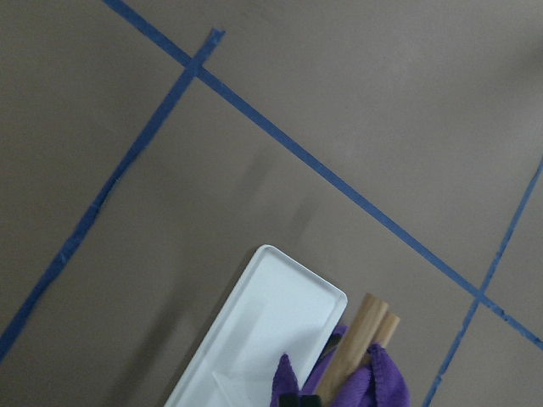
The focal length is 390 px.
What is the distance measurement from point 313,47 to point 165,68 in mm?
138

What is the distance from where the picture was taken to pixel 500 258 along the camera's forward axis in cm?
47.7

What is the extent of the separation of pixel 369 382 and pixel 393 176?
228 millimetres

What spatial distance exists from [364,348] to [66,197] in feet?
0.79

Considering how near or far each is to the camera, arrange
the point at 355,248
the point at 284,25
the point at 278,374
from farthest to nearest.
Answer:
the point at 355,248
the point at 284,25
the point at 278,374

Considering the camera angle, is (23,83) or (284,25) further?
(284,25)

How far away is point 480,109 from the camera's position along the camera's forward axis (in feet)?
1.48

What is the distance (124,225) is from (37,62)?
135mm

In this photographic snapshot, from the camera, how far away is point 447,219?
1.451ft

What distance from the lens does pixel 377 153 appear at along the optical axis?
0.40 m

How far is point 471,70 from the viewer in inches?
17.36

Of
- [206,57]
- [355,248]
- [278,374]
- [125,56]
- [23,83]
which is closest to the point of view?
[278,374]

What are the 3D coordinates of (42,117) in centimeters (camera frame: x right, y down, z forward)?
(-16.9, -6.5, 29.0)

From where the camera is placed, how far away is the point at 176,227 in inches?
13.03

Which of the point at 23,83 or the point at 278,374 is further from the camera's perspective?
the point at 23,83

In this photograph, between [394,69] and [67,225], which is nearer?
[67,225]

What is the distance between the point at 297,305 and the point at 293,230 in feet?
0.24

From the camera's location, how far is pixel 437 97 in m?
0.43

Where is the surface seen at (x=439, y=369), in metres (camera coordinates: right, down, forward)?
(0.191, 0.187, 0.451)

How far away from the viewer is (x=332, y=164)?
38.3 cm

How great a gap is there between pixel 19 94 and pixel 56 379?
216 millimetres

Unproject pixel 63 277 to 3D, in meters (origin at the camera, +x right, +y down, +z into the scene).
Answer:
(-0.159, 0.055, 0.301)

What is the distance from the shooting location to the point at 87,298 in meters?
0.31
